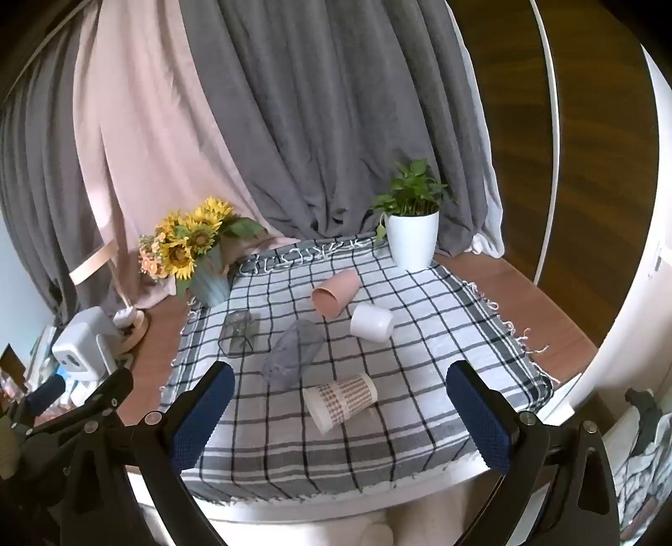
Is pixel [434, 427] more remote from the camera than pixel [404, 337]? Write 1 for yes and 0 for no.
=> 0
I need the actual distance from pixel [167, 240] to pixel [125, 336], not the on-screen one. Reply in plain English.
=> My estimate is 0.34 metres.
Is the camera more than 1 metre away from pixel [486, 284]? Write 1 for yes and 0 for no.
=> 0
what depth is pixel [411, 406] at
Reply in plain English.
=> Maybe 0.35 metres.
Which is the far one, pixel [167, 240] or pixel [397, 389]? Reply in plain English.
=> It's pixel [167, 240].
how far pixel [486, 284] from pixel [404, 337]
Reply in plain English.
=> Best guess: 0.27 metres.
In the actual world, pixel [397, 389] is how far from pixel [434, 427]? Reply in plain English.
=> approx 0.09 metres
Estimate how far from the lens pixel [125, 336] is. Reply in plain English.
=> 0.54 metres.
